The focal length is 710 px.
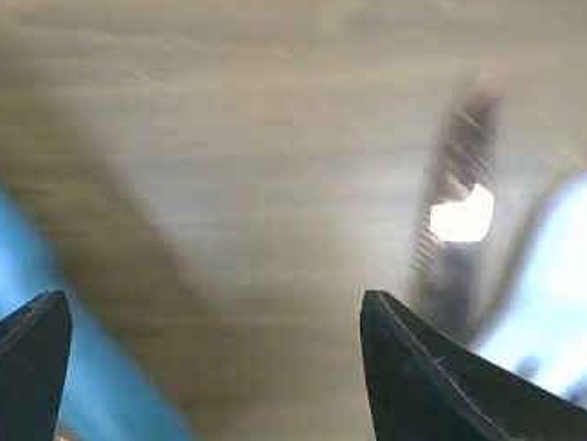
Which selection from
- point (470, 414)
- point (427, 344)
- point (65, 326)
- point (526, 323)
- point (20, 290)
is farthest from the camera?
point (526, 323)

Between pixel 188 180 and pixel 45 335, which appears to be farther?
pixel 188 180

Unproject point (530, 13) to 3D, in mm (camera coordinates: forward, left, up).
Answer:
(268, -88, 77)

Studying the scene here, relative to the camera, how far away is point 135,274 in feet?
0.876

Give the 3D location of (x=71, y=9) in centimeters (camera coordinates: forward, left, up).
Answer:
(27.3, 8.8, 8.3)

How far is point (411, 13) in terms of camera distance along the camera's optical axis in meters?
0.269

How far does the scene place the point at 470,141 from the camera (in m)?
0.266

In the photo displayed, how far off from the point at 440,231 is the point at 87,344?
0.462ft

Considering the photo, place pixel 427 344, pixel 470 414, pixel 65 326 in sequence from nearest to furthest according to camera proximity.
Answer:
pixel 470 414
pixel 427 344
pixel 65 326

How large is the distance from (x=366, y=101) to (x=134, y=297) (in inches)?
4.53

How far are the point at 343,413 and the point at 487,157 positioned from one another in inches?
4.26

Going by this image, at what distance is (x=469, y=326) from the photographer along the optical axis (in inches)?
10.37

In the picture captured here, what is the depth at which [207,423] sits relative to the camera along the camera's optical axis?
10.39 inches

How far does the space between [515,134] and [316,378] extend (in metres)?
0.117

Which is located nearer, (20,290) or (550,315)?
(20,290)

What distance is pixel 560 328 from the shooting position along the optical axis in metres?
0.253

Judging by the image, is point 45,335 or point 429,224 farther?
point 429,224

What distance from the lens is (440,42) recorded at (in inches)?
10.57

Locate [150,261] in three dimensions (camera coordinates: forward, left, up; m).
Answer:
(0.267, 0.055, -0.016)

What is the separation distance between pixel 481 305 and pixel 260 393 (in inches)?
3.45

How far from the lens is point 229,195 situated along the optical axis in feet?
0.878

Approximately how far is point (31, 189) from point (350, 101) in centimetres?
12.8

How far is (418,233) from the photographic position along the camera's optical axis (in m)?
0.265
